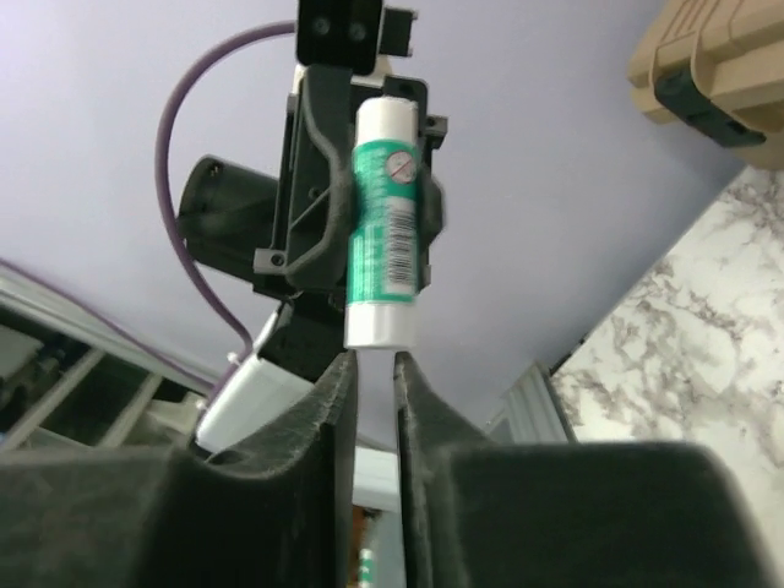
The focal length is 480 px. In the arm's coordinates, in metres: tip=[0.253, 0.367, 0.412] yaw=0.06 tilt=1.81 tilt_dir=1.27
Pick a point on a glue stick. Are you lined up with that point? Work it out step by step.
Glue stick: pixel (382, 288)
Spot straight below the gripper: right of the picture
Error right in the picture ≈ 0.025 m, ignoring height (the point only appears left of the landing spot because of the viewpoint)
Error up in the picture ≈ -0.006 m
Picture right, in the arm's axes = (cos(yaw), sin(yaw)) = (cos(0.06), sin(0.06)) = (0.998, 0.060)
Picture up, in the arm's axes = (-sin(yaw), cos(yaw)) = (-0.060, 0.998)
Move = error right · picture right + error up · picture up = 0.025 · (0.998, 0.060) + (-0.006) · (-0.060, 0.998) = (0.025, -0.004) m
New position = tip + move = (0.253, 0.367) + (0.025, -0.004) = (0.278, 0.363) m
Distance to move = √(0.025² + (-0.004)²) = 0.025 m
Lined up (within 0.02 m)? 0.025 ≥ 0.02, so no
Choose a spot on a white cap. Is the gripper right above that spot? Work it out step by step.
White cap: pixel (385, 116)
Spot straight below the gripper: right of the picture
Error right in the picture ≈ 0.060 m, ignoring height (the point only appears left of the landing spot because of the viewpoint)
Error up in the picture ≈ 0.020 m
Picture right, in the arm's axes = (cos(yaw), sin(yaw)) = (cos(0.06), sin(0.06)) = (0.998, 0.060)
Picture up, in the arm's axes = (-sin(yaw), cos(yaw)) = (-0.060, 0.998)
Move = error right · picture right + error up · picture up = 0.060 · (0.998, 0.060) + 0.020 · (-0.060, 0.998) = (0.059, 0.024) m
New position = tip + move = (0.253, 0.367) + (0.059, 0.024) = (0.312, 0.391) m
Distance to move = √(0.059² + 0.024²) = 0.064 m
Lined up (within 0.02 m)? 0.064 ≥ 0.02, so no
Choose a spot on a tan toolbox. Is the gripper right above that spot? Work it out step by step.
Tan toolbox: pixel (706, 67)
Spot straight below the gripper: right of the picture
Error right in the picture ≈ 0.222 m, ignoring height (the point only appears left of the landing spot because of the viewpoint)
Error up in the picture ≈ 0.333 m
Picture right, in the arm's axes = (cos(yaw), sin(yaw)) = (cos(0.06), sin(0.06)) = (0.998, 0.060)
Picture up, in the arm's axes = (-sin(yaw), cos(yaw)) = (-0.060, 0.998)
Move = error right · picture right + error up · picture up = 0.222 · (0.998, 0.060) + 0.333 · (-0.060, 0.998) = (0.202, 0.346) m
New position = tip + move = (0.253, 0.367) + (0.202, 0.346) = (0.455, 0.713) m
Distance to move = √(0.202² + 0.346²) = 0.401 m
Lined up (within 0.02 m)? 0.401 ≥ 0.02, so no
